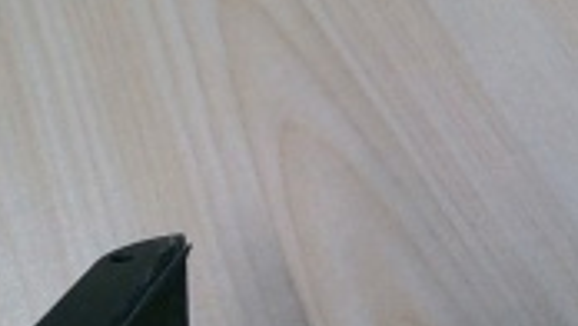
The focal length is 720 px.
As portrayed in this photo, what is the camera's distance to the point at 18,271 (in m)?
0.136

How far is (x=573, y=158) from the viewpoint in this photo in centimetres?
13.0

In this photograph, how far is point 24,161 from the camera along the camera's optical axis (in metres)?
0.149

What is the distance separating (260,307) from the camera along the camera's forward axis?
125 mm

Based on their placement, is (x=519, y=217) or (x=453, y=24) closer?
(x=519, y=217)

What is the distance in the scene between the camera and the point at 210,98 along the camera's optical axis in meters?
0.150

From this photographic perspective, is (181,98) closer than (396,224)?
No

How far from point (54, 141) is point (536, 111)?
0.313 ft

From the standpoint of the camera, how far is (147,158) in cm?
14.5

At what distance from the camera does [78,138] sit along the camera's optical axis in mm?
150

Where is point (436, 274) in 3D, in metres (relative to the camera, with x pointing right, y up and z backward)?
(0.026, -0.019, -0.123)

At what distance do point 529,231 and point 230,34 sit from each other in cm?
7.5

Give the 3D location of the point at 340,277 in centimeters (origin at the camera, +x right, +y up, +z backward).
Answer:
(0.9, -2.0, -12.5)

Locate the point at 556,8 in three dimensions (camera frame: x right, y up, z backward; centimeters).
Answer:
(5.5, 3.2, -14.8)

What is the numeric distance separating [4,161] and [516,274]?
0.102m

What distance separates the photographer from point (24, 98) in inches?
6.18

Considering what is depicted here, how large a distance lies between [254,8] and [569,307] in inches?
3.56

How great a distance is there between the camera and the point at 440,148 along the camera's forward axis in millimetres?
136

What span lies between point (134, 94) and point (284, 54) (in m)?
0.032

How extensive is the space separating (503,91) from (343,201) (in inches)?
1.52
